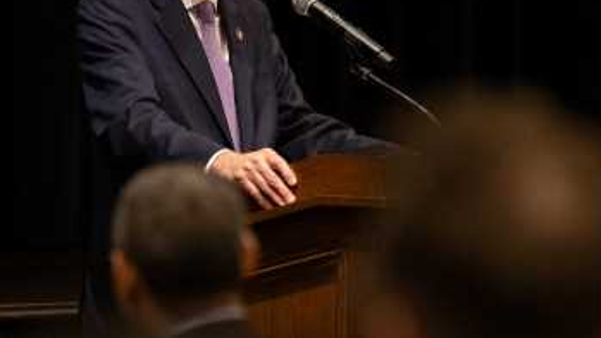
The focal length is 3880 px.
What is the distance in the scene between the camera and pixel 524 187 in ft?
8.07

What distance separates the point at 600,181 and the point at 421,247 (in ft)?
0.41

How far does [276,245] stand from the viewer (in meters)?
7.11

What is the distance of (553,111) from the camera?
267cm

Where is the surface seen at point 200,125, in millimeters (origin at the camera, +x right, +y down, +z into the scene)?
(-217, -96, 8446)

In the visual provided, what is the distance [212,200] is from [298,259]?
2070 millimetres

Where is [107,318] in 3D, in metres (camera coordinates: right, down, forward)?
(-0.40, 0.31, 8.03)

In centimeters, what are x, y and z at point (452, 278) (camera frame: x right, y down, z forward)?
(10, 7, 248)

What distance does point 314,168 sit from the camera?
22.9ft

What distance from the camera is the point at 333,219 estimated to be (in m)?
6.92

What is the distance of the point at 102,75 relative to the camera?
8.26 m

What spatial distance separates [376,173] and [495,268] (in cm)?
450

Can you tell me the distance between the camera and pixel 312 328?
6.95m

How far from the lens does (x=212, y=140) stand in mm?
8196

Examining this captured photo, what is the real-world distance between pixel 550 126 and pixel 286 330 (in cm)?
455

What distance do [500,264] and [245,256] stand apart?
2.73 metres

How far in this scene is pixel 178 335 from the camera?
479 cm
